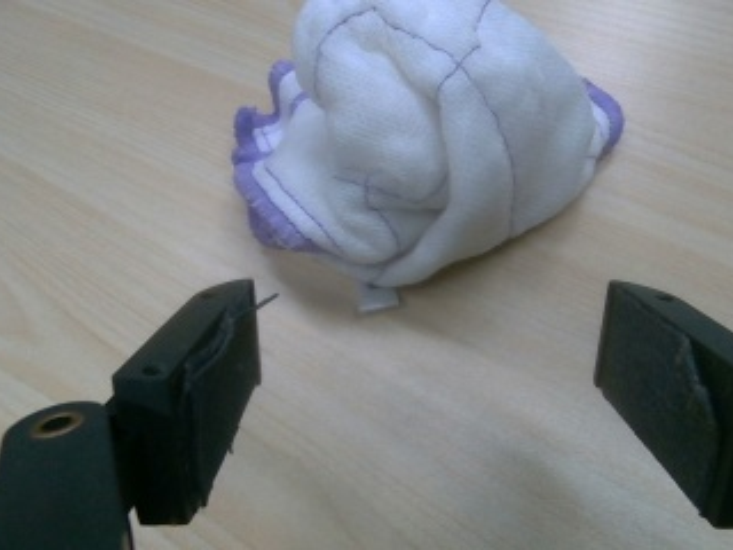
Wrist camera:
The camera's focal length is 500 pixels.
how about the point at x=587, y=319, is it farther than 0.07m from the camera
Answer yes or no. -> yes
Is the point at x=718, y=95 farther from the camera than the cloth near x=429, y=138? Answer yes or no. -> yes
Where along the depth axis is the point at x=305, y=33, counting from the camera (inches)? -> It's roughly 5in from the lens.
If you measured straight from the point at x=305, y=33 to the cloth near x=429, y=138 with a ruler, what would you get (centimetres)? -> My estimate is 4cm.
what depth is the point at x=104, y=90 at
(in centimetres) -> Its depth is about 23cm.
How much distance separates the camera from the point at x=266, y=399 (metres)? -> Its depth is about 0.14m.
